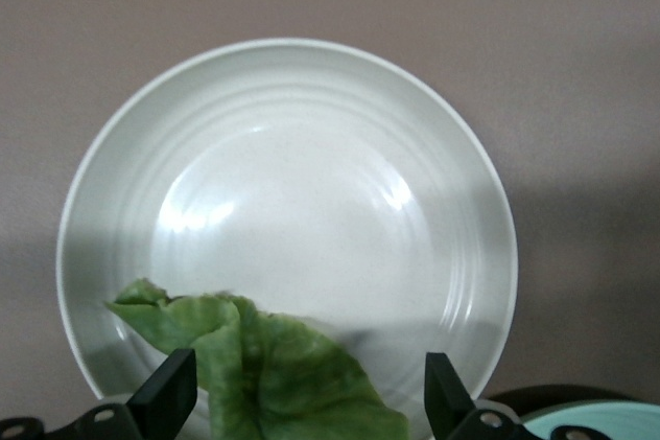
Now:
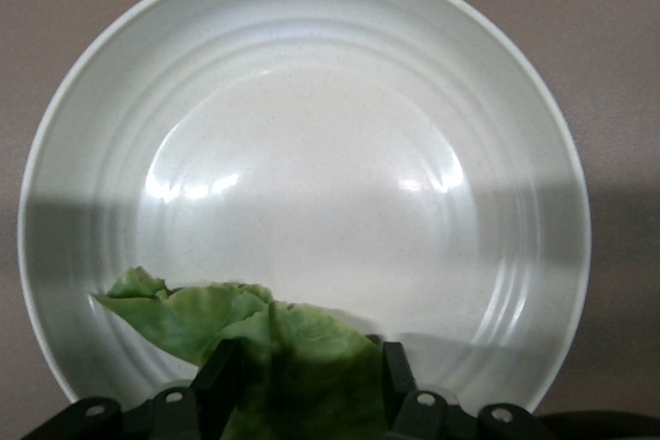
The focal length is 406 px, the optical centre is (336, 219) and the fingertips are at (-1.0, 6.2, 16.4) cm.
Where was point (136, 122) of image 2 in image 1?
[146, 175]
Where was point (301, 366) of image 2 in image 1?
[279, 365]
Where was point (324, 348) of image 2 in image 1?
[297, 349]
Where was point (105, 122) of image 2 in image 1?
[122, 176]
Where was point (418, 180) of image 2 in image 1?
[380, 207]
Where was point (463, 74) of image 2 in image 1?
[408, 120]
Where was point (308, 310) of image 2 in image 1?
[285, 318]
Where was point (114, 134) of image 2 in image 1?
[129, 184]
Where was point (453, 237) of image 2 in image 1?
[413, 251]
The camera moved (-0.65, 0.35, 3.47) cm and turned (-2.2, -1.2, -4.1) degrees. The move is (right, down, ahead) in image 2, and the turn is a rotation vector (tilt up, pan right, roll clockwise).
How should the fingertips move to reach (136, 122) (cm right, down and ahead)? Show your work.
Same point in image 1: (146, 175)
Lens distortion: small
Corrected for the turn = (146, 175) rotated by (2.2, 1.2, 4.1) degrees = (159, 147)
Parallax in y = 147 − 122 = 25 px
Pixels from centre = 147 − 219 = -72 px
Depth = (focal length × move down − pixels from centre × move ahead) ÷ parallax = (406 × 0.35 − (-72) × 3.47) ÷ 25 = (142.1 − (-249.84)) ÷ 25 = 391.94 ÷ 25 = 15.7 cm
Right of the camera = (x − centre x) × depth ÷ focal length = (136 − 336) × 15.7 ÷ 406 = -7.7 cm
Down from the camera = (y − centre y) × depth ÷ focal length = (122 − 219) × 15.7 ÷ 406 = -3.8 cm
From the fingertips = (right, down, depth) − fingertips = (-7.7, -3.8, 15.7) − (-1.0, 6.2, 16.4) = (-6.7, -10.0, -0.7) cm
Would closing now pinch that exact spot? no
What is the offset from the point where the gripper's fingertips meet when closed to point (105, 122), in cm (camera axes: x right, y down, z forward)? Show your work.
Same point in image 1: (122, 176)
Lens distortion: small
Corrected for the turn = (122, 176) rotated by (2.2, 1.2, 4.1) degrees = (136, 146)
Parallax in x = 136 − 105 = 31 px
Pixels from centre = 136 − 336 = -200 px
Depth = (focal length × move right − pixels from centre × move ahead) ÷ parallax = (406 × (-0.65) − (-200) × 3.47) ÷ 31 = (-263.9 − (-694)) ÷ 31 = 430.1 ÷ 31 = 13.9 cm
Right of the camera = (x − centre x) × depth ÷ focal length = (105 − 336) × 13.9 ÷ 406 = -7.9 cm
Down from the camera = (y − centre y) × depth ÷ focal length = (122 − 219) × 13.9 ÷ 406 = -3.3 cm
From the fingertips = (right, down, depth) − fingertips = (-7.9, -3.3, 13.9) − (-1.0, 6.2, 16.4) = (-6.9, -9.5, -2.5) cm
Would closing now pinch that exact spot? no
